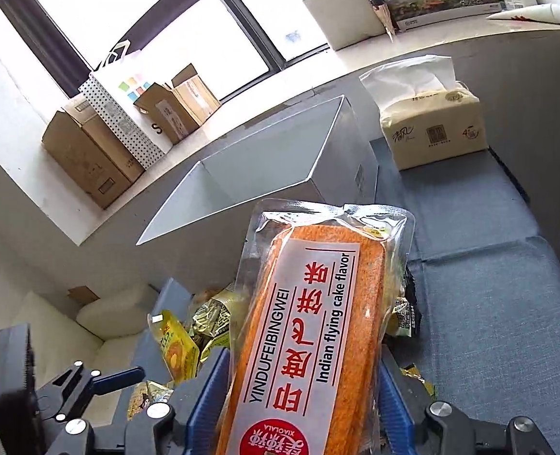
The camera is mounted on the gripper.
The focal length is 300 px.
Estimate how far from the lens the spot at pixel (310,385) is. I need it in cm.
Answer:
~9.1cm
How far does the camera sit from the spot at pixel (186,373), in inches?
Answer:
~11.1in
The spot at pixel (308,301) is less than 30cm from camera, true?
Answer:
Yes
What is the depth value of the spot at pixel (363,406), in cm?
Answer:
~8.3cm
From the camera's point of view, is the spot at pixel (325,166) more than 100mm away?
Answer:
Yes
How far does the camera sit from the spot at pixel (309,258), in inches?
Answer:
~4.9in
